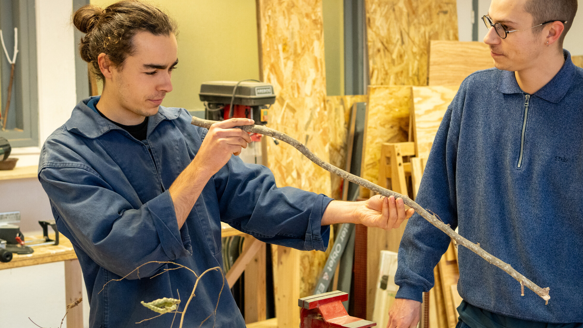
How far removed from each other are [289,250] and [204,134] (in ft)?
4.69

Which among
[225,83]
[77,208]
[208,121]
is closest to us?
[77,208]

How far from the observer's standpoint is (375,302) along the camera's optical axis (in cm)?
353

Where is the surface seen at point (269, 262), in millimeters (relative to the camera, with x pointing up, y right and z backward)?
(-640, -144, -3669)

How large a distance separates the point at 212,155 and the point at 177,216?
16 centimetres

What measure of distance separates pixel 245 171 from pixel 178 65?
2.18 meters

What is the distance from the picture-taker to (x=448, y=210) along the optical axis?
5.31 ft

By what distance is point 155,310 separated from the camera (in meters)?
1.14

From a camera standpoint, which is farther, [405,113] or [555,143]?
[405,113]

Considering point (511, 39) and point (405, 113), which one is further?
point (405, 113)

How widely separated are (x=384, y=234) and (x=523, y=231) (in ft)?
7.25

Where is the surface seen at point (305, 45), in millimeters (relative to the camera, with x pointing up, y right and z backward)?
(779, 90, -3682)

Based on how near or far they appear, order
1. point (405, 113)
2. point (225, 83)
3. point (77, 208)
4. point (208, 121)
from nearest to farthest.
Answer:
point (77, 208) → point (208, 121) → point (225, 83) → point (405, 113)

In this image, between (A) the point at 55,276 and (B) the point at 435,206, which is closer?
(B) the point at 435,206

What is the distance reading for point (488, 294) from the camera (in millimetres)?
1484

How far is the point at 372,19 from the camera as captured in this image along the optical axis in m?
4.02

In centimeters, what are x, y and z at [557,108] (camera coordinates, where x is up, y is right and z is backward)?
(14, 67, -143)

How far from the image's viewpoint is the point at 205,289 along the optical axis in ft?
4.82

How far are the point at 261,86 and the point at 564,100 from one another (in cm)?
171

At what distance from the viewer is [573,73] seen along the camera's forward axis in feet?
4.72

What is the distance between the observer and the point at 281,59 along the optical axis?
358 cm

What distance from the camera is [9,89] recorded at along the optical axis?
318 cm

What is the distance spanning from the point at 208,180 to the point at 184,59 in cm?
235
